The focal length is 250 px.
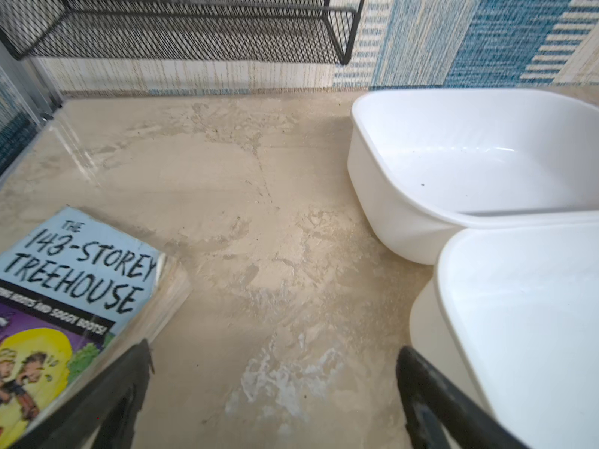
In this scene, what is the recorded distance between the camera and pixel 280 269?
0.650 ft

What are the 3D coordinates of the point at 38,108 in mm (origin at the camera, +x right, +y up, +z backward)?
(-375, 155, -317)

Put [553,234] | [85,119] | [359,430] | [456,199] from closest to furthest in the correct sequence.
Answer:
1. [359,430]
2. [553,234]
3. [456,199]
4. [85,119]

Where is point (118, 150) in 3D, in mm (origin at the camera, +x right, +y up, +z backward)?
(-206, 79, -264)

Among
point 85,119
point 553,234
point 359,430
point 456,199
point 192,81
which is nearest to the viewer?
point 359,430

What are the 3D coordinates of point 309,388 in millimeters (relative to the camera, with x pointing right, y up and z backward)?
(5, -91, -153)

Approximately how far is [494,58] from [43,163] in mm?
654

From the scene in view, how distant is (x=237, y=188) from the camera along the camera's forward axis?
0.806 feet

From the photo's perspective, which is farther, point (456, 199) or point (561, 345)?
point (456, 199)

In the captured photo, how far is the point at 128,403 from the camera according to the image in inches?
3.10

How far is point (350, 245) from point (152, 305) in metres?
0.153

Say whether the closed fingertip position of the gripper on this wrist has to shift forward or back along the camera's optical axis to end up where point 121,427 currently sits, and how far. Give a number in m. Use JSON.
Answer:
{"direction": "back", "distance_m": 0.018}

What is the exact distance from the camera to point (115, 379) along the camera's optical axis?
0.072m

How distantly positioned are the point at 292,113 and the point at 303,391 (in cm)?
29.8

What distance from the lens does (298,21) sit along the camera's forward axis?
0.308 metres

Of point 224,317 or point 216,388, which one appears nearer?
point 216,388

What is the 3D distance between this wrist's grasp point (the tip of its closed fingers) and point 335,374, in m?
0.080

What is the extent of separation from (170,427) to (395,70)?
49.6cm

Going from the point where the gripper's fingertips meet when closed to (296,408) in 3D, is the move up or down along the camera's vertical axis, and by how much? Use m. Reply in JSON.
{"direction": "down", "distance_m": 0.050}

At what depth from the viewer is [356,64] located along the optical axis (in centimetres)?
39.9

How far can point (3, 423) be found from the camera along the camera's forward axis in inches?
4.07

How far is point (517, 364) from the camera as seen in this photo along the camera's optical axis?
17.8 cm

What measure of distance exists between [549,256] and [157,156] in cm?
34.8

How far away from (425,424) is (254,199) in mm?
193

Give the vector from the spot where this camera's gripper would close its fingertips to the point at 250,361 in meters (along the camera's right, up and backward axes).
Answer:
(-0.021, -0.032, -0.064)

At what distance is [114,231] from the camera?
170mm
